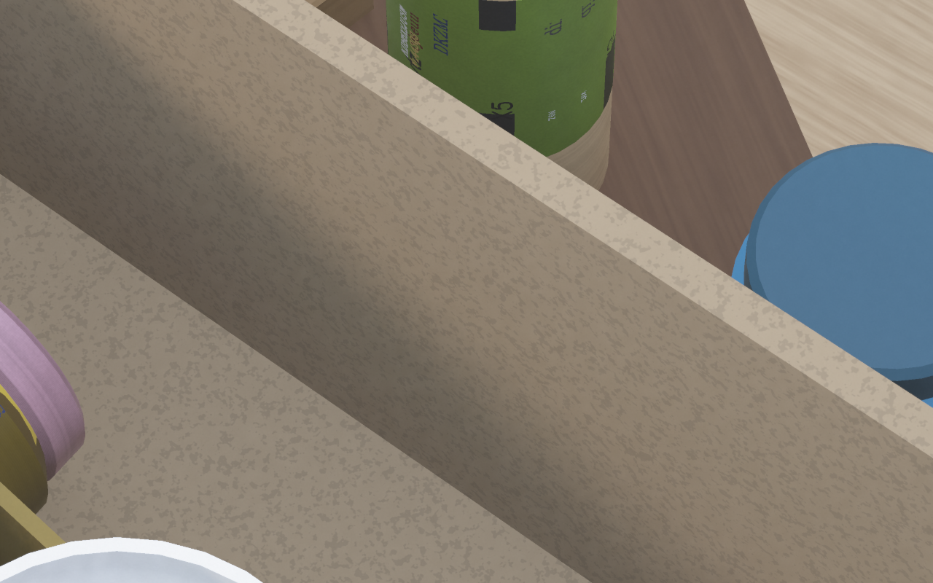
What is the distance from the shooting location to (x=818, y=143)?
6.857 feet

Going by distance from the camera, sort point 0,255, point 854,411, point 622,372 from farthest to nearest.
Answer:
1. point 0,255
2. point 622,372
3. point 854,411

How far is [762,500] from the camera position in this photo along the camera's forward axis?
859mm

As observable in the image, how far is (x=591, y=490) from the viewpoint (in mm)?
918

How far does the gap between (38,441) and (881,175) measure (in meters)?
0.219

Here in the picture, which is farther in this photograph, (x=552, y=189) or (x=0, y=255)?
(x=0, y=255)

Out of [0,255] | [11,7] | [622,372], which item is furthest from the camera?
[0,255]

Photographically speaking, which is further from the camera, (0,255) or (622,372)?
(0,255)

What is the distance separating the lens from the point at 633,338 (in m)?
0.842

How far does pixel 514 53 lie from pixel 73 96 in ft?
0.373

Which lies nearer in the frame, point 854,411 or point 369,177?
point 854,411

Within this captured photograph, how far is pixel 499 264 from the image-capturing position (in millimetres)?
859

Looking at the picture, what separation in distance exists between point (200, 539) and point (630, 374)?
16.1 centimetres

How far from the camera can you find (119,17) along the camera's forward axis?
898 mm

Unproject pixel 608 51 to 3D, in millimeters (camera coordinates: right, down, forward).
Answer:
(37, -62, 968)

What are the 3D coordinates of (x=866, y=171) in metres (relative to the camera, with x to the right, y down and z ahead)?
(0.094, -0.028, 0.874)

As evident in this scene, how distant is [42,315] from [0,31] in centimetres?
8.8

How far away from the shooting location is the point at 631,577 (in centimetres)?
94.1

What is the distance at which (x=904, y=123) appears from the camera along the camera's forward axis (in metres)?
2.097

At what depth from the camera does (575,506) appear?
93.1cm

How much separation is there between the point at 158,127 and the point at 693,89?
0.588 ft

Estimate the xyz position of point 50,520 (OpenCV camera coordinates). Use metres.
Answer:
(-0.108, 0.060, 0.970)
